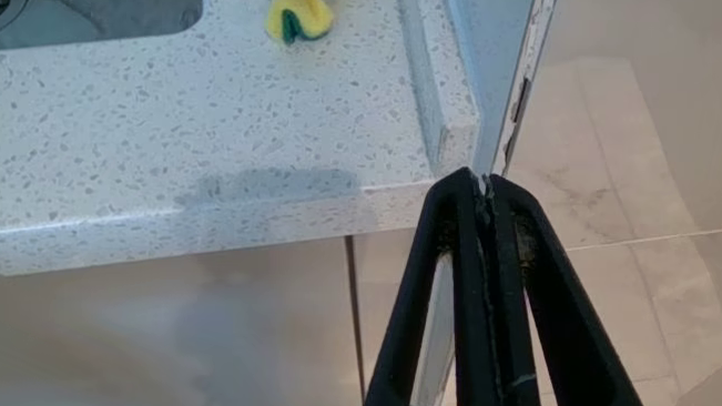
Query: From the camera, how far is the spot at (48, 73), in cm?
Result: It's 35.0 cm away.
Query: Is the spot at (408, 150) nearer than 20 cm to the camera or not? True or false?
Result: False
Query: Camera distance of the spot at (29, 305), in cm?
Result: Roughly 40.0 cm from the viewpoint.
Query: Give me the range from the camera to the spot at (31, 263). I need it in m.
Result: Estimated at 0.326 m.
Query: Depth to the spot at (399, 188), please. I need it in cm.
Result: The spot at (399, 188) sits about 31.9 cm away.
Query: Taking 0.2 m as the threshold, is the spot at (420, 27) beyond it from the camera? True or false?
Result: True
